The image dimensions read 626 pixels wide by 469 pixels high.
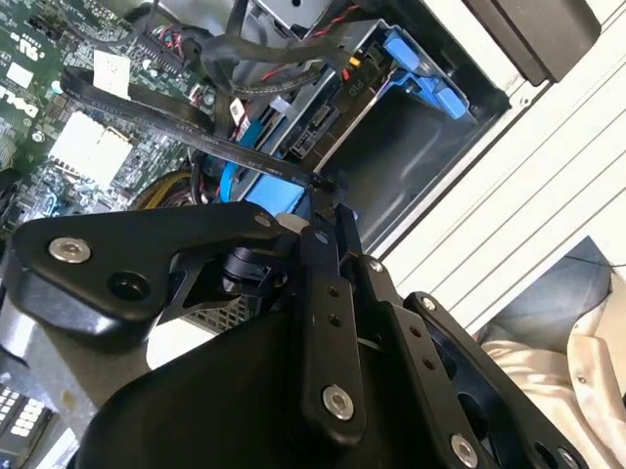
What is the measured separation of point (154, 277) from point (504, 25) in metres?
0.160

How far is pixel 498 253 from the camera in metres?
0.418

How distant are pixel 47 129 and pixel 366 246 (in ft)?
0.816

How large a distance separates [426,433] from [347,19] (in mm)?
204

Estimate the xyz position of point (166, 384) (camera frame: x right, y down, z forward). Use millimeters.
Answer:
(-23, 24, 61)

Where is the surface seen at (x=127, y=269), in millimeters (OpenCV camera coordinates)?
(-34, 7, 72)

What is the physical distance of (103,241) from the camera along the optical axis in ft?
0.244

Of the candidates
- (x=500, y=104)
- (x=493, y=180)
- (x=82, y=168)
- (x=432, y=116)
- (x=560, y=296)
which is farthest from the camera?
(x=560, y=296)

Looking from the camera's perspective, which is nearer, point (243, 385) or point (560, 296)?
point (243, 385)

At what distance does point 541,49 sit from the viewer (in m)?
0.156

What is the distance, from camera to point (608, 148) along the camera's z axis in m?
0.376

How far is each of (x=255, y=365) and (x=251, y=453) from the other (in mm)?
17

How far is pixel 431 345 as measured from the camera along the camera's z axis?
8.8 cm

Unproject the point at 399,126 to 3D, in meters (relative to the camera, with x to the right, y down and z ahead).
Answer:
(0.056, -0.069, 0.249)

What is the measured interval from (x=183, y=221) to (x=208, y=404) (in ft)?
0.153

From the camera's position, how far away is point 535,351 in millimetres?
701

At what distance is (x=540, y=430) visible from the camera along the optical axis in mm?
83

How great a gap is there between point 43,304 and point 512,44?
0.178m

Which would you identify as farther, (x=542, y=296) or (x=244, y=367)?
(x=542, y=296)

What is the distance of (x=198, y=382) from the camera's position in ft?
0.211

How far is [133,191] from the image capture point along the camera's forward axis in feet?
1.018

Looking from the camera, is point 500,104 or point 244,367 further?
point 500,104

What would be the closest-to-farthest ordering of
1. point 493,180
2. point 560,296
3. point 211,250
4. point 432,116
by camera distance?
point 211,250, point 432,116, point 493,180, point 560,296
